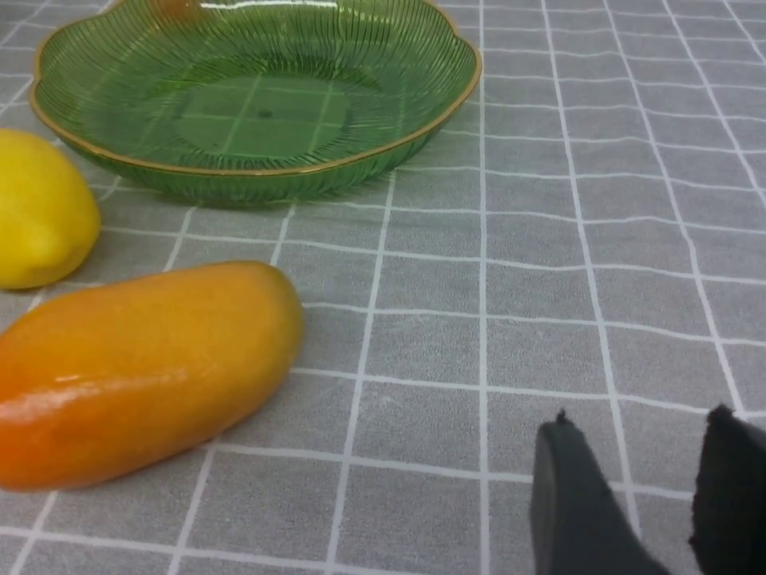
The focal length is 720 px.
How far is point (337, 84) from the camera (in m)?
0.46
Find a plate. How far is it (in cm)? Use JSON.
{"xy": [246, 102], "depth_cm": 44.4}
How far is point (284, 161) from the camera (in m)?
0.40
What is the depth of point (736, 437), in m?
0.10
